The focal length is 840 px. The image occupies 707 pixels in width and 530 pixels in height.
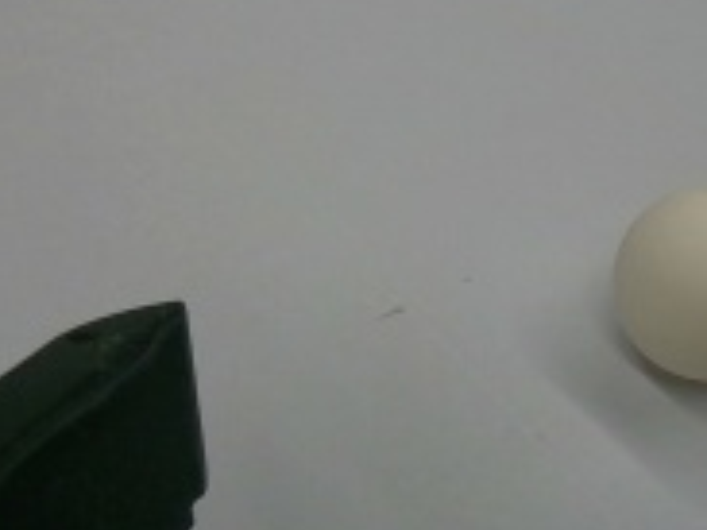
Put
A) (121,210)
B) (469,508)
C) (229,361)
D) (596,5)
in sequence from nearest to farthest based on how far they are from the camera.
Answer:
(469,508) → (229,361) → (121,210) → (596,5)

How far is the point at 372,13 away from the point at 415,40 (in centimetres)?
1.9

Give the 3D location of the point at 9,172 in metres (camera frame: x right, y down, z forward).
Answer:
(-0.075, -0.021, 0.209)

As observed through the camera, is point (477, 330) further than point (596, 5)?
No

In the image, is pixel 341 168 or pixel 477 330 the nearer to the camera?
pixel 477 330

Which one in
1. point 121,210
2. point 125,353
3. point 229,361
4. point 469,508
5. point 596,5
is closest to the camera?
point 125,353

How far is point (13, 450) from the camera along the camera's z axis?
0.07 m

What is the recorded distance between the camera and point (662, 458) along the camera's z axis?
0.509 feet

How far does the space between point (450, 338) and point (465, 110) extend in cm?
7.9

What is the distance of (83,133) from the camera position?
0.22 meters

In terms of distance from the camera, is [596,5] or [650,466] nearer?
[650,466]

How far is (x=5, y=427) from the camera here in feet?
0.23

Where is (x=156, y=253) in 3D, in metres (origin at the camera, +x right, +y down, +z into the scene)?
(-0.040, -0.002, 0.192)

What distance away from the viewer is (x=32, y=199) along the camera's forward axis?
204 millimetres

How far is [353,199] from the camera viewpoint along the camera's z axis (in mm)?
204

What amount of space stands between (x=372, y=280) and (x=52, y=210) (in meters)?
0.07

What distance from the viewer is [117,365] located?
0.08 metres

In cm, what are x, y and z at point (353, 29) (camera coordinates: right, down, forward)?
(0.1, -6.9, 25.4)

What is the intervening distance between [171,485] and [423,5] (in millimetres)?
209

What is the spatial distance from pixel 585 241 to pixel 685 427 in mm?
53

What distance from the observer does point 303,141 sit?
21.8 centimetres

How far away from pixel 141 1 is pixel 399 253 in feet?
0.40

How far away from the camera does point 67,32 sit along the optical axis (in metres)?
0.25
